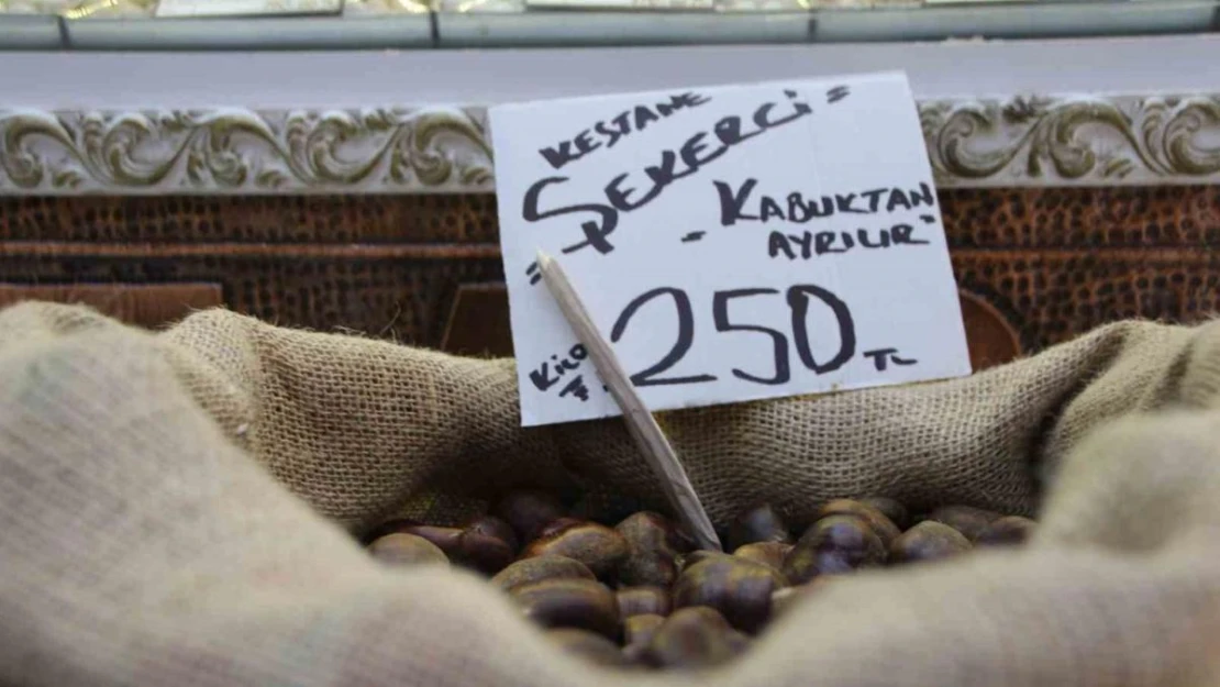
How long do you think the white cardboard sign at pixel (724, 242) is? Answer in a sentence. Answer: The overall length of the white cardboard sign at pixel (724, 242) works out to 6.5 inches.
Estimate depth: the wooden stick at pixel (631, 407). Answer in a sentence. Answer: The wooden stick at pixel (631, 407) has a depth from the camera of 26.5 inches.
The chestnut at pixel (731, 589): how long? Answer in a sentence. Answer: The longest visible dimension of the chestnut at pixel (731, 589) is 1.2 inches.
The wooden stick at pixel (631, 407): how wide? Answer in a sentence. Answer: In reality, the wooden stick at pixel (631, 407) is 0.3 inches wide.
For my depth test, please say which of the white cardboard sign at pixel (724, 242) and the chestnut at pixel (731, 589) is the farther object. Answer in a sentence. Answer: Comparing how far the white cardboard sign at pixel (724, 242) and the chestnut at pixel (731, 589) are from the camera, the farther is the white cardboard sign.
